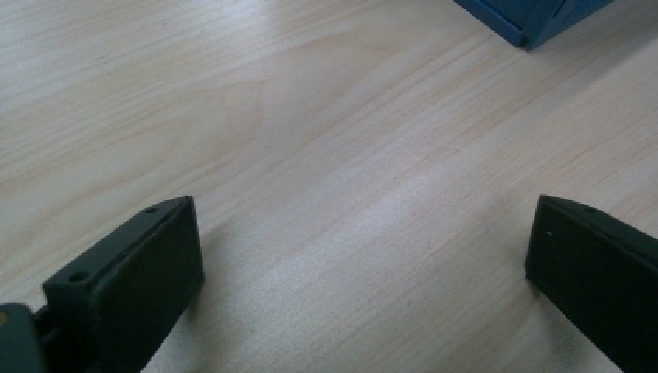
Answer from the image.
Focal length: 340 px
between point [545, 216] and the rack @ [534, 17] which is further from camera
The rack @ [534, 17] is the farther one.
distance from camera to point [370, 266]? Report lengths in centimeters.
It's about 10.1 cm away.
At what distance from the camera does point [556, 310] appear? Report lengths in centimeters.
Roughly 9.6 cm.
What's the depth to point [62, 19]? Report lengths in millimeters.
151 mm.
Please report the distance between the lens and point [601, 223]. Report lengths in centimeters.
Somewhere near 6.9 cm.
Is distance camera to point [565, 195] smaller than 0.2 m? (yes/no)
yes
